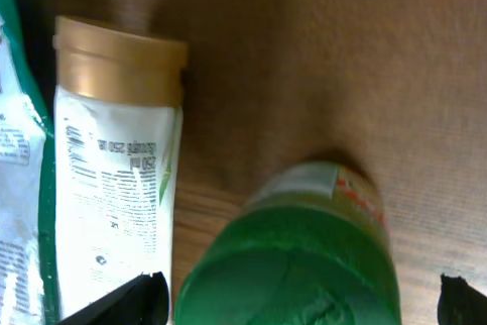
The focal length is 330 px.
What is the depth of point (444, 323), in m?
0.091
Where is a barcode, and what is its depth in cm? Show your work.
Position in the image: (87, 176)
Edge pixels: (68, 127), (88, 184)
Span in pixels = sqrt((88 - 68)**2 + (184 - 127)**2) = 60 px
Actual span ~ 2.4 cm
Depth = focal length * actual span / span in pixels = 330 * 2.4 / 60 = 13.2 cm
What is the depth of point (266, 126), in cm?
16.1
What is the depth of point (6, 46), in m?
0.146
